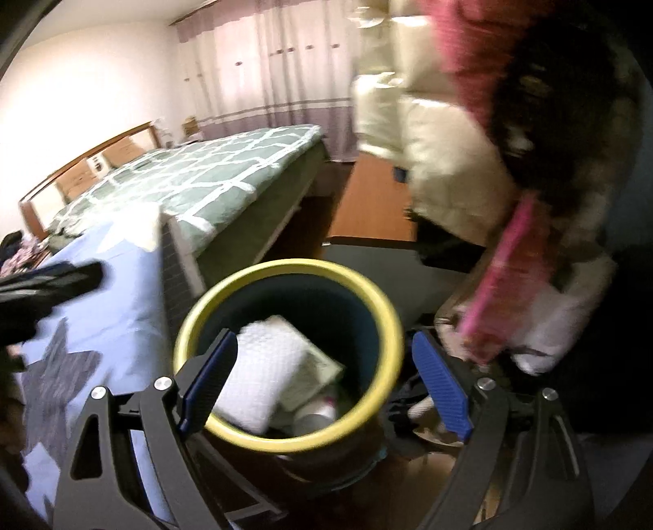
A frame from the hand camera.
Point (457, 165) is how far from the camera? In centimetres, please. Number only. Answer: 16.3
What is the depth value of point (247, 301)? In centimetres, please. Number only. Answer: 32.6
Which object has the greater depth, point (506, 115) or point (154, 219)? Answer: point (154, 219)
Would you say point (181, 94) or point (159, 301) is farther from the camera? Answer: point (181, 94)
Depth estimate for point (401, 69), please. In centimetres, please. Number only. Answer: 17.3
